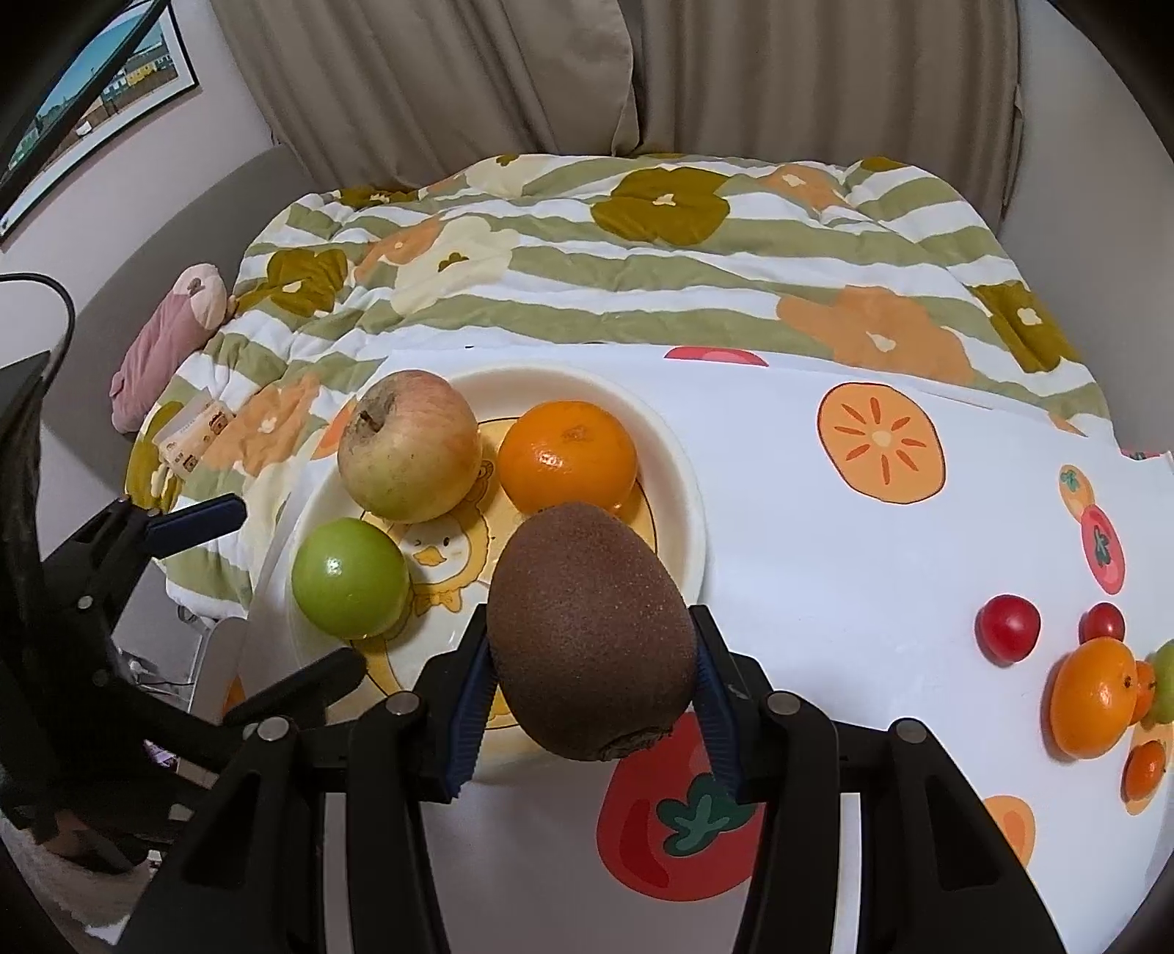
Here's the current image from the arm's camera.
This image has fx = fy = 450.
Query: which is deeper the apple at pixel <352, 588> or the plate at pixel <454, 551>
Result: The plate.
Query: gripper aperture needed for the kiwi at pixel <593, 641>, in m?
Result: Maybe 0.046 metres.
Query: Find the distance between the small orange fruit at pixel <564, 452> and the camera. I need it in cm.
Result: Depth: 17.5 centimetres.
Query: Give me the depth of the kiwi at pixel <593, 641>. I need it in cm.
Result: Somewhere near 9.1 centimetres.
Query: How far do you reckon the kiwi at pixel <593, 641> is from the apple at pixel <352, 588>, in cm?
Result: That's roughly 12.0 centimetres.
